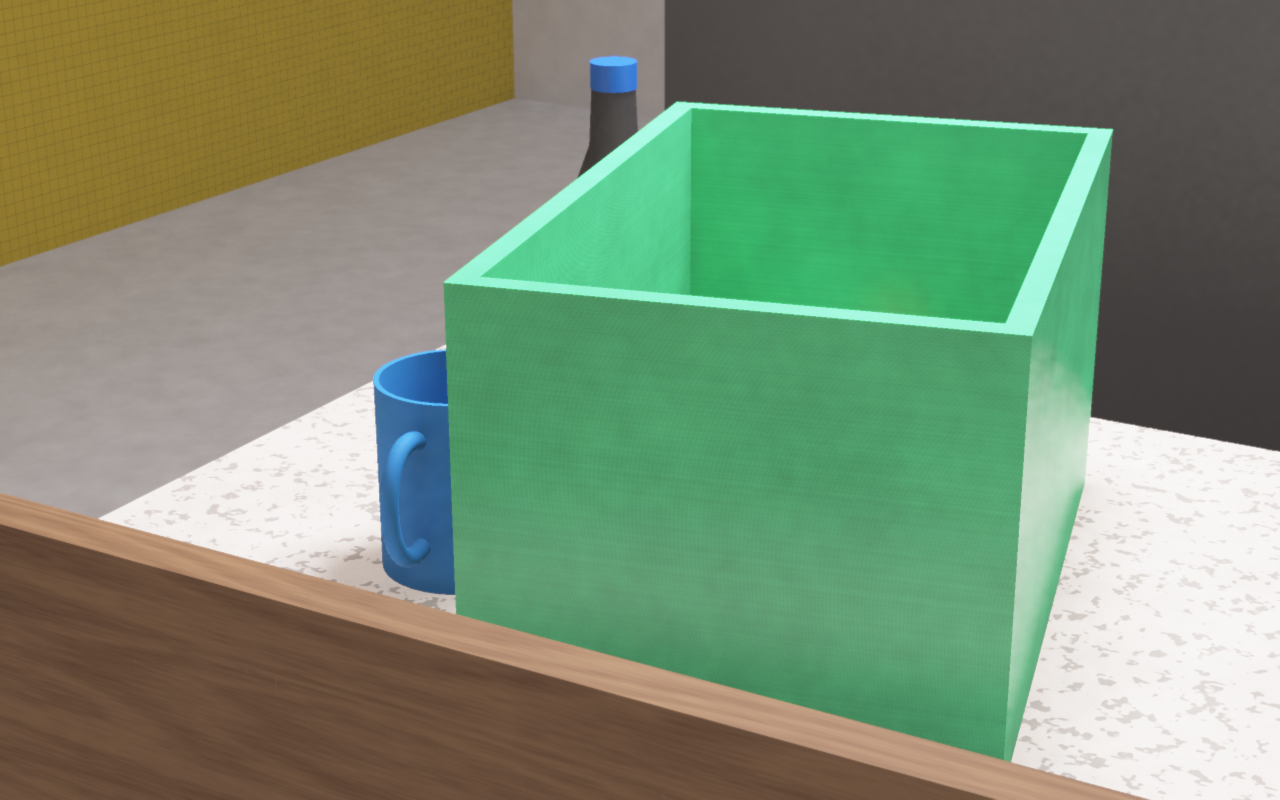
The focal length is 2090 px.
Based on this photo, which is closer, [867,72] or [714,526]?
[714,526]

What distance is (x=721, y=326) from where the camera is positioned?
0.900 m

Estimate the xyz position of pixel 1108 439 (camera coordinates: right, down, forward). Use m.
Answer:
(0.301, 0.025, 1.346)

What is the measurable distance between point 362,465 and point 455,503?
0.351 meters

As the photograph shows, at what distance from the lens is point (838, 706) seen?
0.947 m

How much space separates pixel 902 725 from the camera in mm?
941

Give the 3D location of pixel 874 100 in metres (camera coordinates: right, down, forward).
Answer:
(0.188, -0.240, 1.676)

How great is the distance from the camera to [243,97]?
451.4cm

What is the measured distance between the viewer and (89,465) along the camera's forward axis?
3080 mm

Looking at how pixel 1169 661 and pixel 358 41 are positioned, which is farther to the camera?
pixel 358 41

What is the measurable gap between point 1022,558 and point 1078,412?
0.861 feet

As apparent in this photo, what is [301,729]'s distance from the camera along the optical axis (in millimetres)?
677

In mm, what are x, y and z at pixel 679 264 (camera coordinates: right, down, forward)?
(24, -82, 1268)

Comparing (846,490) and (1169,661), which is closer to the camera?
(846,490)

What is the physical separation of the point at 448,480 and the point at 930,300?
32.7 cm

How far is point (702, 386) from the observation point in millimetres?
913

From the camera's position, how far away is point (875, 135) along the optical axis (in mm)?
1231

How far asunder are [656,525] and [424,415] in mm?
205

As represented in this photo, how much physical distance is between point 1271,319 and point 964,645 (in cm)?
74.9

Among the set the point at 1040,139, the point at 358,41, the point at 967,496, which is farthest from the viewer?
the point at 358,41

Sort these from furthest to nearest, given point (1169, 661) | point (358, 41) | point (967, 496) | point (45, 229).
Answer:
point (358, 41)
point (45, 229)
point (1169, 661)
point (967, 496)

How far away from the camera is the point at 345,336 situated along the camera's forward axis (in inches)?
142.69

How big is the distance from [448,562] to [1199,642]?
0.397 metres
